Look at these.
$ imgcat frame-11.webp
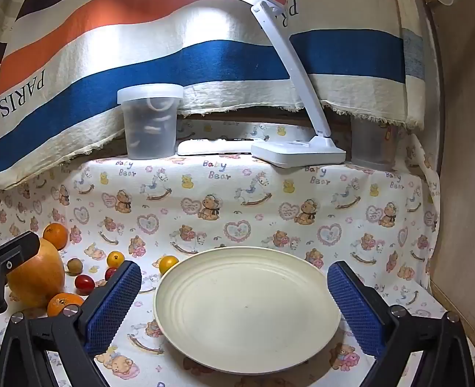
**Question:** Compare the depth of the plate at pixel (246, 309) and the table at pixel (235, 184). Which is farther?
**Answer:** Out of the plate at pixel (246, 309) and the table at pixel (235, 184), the one further from the camera is the table.

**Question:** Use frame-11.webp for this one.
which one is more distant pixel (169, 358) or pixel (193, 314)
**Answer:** Of pixel (169, 358) and pixel (193, 314), the one sitting further away is pixel (193, 314).

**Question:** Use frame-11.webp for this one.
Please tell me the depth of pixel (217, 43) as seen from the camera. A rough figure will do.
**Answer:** The camera is separated from pixel (217, 43) by 10 inches.

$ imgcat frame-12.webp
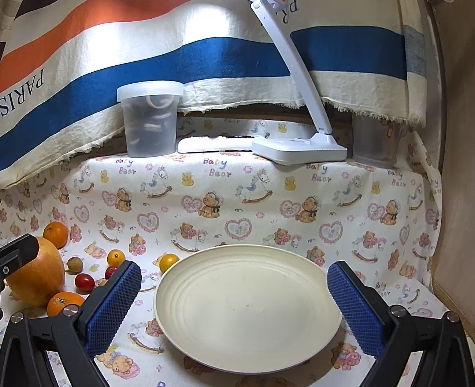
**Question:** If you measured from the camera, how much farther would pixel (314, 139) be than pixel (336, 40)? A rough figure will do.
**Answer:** Along the depth axis, pixel (314, 139) lies beyond pixel (336, 40) by 5 inches.

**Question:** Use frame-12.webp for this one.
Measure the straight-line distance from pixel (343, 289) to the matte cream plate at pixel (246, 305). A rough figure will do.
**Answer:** The distance separating pixel (343, 289) and the matte cream plate at pixel (246, 305) is roughly 6 inches.

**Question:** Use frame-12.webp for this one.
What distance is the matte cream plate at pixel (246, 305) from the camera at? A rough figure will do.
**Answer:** The z-distance from the camera to the matte cream plate at pixel (246, 305) is 9 inches.

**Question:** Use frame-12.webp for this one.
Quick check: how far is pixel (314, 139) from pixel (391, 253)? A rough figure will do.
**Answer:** Measured point to point, pixel (314, 139) and pixel (391, 253) are 8 inches apart.

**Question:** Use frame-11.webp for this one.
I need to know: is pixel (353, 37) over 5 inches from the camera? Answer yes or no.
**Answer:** yes

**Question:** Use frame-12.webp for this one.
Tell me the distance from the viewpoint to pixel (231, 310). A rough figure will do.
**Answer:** The z-distance from the camera to pixel (231, 310) is 8 inches.

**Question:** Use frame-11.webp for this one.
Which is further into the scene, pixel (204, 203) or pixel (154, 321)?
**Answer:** Of pixel (204, 203) and pixel (154, 321), the one sitting further away is pixel (204, 203).

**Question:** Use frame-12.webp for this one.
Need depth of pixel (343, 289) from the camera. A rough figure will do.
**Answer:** Pixel (343, 289) has a depth from the camera of 3 inches.

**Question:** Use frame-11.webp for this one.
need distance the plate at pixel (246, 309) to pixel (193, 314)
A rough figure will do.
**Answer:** The plate at pixel (246, 309) and pixel (193, 314) are 2 inches apart.

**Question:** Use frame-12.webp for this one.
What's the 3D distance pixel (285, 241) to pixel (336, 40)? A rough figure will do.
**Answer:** The direct distance between pixel (285, 241) and pixel (336, 40) works out to 11 inches.

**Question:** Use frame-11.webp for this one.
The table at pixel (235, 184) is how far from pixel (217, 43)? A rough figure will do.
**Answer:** The 3D distance between pixel (217, 43) and the table at pixel (235, 184) comes to 8 inches.

